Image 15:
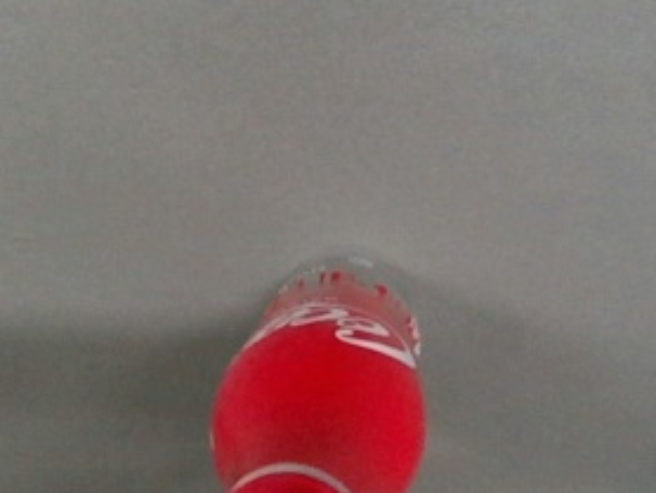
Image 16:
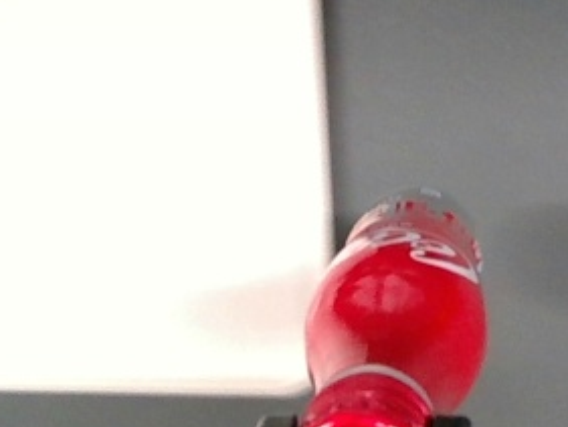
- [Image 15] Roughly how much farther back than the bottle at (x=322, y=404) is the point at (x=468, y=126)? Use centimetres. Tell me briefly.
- Roughly 12.4 cm.
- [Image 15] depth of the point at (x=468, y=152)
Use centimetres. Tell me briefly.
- Roughly 31.2 cm from the viewpoint.
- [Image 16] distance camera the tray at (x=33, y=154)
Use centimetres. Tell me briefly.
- The depth is 47.7 cm.
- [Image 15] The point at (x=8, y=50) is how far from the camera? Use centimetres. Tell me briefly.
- It's roughly 31.7 cm from the lens.
